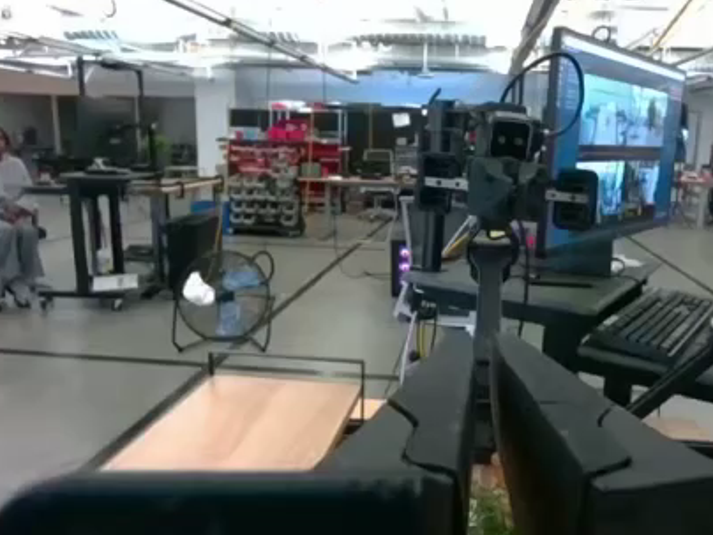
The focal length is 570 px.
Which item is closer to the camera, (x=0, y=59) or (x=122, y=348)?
(x=122, y=348)

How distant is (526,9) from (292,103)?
6.082ft

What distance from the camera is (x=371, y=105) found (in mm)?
4419

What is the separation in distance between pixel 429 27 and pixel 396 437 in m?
4.13

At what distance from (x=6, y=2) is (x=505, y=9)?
3.24m

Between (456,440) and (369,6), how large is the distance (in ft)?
13.34

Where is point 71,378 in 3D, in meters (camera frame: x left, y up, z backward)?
(1.162, -0.457, -2.530)

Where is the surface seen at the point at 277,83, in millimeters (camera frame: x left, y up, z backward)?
(588, 1411, -4475)

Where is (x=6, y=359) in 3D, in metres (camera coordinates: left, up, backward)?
(1.509, -0.398, -2.700)

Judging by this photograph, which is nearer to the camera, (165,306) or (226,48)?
(165,306)

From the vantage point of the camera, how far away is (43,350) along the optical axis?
9.022ft

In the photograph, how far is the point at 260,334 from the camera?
2888mm

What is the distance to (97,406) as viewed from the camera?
232.0 centimetres

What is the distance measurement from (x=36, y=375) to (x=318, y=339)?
1166 mm

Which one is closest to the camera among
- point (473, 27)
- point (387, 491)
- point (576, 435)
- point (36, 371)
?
point (387, 491)

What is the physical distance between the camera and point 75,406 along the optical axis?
2328mm

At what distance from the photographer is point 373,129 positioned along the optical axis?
4.46 m

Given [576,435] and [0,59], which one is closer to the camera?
[576,435]

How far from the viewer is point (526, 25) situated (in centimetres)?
359.7

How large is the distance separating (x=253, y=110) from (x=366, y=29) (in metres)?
1.11

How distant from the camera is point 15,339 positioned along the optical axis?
287.7 centimetres

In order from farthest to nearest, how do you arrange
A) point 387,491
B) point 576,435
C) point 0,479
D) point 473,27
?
point 473,27 → point 0,479 → point 576,435 → point 387,491

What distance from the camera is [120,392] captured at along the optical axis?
2408 mm
